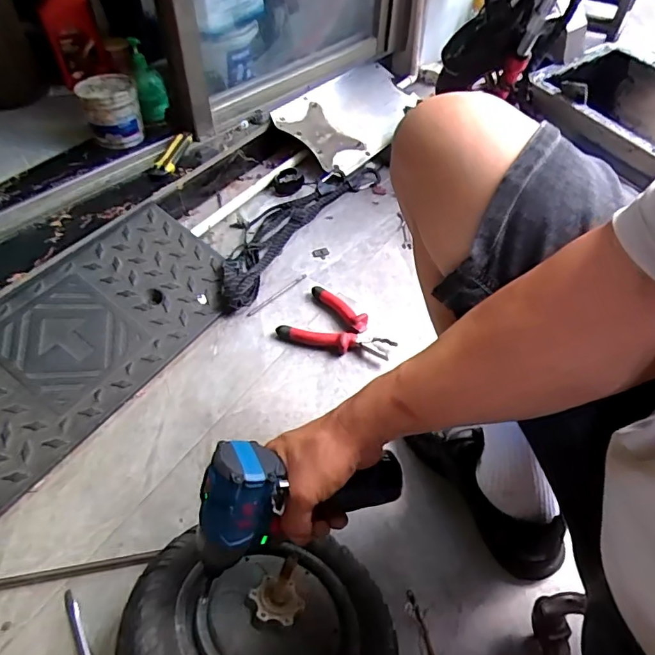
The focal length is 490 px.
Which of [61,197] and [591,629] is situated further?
[61,197]

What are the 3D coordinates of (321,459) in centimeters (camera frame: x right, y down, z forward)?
(-0.5, 10.9, 40.5)

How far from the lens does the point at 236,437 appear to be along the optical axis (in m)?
0.693

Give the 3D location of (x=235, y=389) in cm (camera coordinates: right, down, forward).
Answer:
(-14.2, 9.6, 75.2)

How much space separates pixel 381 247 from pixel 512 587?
2.033ft

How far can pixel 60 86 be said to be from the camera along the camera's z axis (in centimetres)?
120.4

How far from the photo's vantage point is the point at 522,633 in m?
0.557

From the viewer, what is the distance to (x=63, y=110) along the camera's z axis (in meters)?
1.118

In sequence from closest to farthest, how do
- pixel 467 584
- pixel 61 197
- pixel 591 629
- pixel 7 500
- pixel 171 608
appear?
pixel 591 629, pixel 171 608, pixel 467 584, pixel 7 500, pixel 61 197

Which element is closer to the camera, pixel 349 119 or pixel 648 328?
pixel 648 328

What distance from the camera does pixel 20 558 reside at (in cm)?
58.9

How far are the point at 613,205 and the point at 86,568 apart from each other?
66.7cm

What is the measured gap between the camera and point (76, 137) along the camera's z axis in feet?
3.523

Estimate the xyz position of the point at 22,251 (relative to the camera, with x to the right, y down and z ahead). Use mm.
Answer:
(-505, -127, 811)

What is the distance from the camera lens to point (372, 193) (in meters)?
1.096

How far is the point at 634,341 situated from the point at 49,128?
47.17 inches

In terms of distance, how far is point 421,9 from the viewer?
1416mm

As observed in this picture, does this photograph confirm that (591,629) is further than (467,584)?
No

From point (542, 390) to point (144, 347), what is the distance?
619 mm

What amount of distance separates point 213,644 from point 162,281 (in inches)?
22.93

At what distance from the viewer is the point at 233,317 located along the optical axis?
842 mm

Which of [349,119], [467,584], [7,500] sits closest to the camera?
[467,584]

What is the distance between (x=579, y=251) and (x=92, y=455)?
0.646 meters
